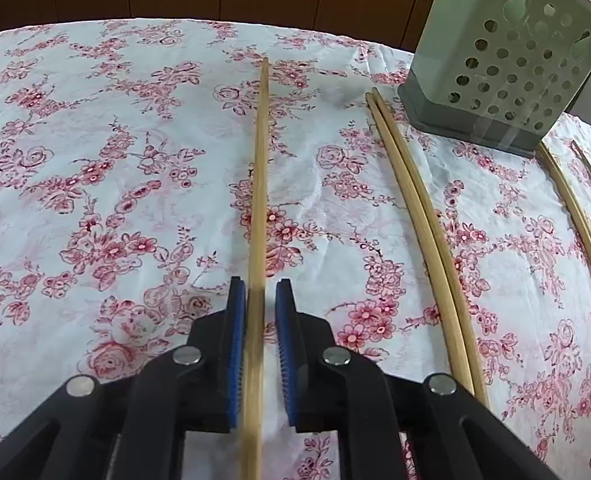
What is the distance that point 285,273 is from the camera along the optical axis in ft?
0.458

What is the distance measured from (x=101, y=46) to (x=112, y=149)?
0.463 ft

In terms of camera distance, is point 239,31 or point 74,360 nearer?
point 74,360

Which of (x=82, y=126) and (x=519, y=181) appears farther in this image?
(x=519, y=181)

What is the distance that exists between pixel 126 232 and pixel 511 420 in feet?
0.625

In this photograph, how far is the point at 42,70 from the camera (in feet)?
0.622

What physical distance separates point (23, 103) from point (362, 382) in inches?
9.86

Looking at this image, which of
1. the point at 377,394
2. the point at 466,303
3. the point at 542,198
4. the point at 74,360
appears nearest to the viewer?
the point at 377,394

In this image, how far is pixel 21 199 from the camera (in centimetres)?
12.9

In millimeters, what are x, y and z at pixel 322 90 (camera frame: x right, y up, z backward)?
(20, 102, -221)

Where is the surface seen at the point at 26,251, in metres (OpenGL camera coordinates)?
(-0.116, -0.008, -0.117)

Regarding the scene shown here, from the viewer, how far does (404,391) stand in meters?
0.079

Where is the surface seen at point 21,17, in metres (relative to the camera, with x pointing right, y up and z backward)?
(-1.212, 0.981, -0.928)

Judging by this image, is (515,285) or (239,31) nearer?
(515,285)

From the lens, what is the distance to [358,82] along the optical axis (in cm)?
23.7

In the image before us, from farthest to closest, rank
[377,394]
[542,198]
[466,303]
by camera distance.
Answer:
[542,198], [466,303], [377,394]

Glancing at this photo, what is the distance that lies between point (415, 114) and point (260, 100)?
0.108 m

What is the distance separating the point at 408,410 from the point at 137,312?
0.319 feet

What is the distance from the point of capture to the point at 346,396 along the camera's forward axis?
71 mm

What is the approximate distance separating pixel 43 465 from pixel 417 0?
1.492m

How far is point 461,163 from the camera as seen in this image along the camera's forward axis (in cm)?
20.8

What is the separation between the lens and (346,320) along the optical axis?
0.438 ft

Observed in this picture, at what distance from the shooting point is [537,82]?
17.6 cm
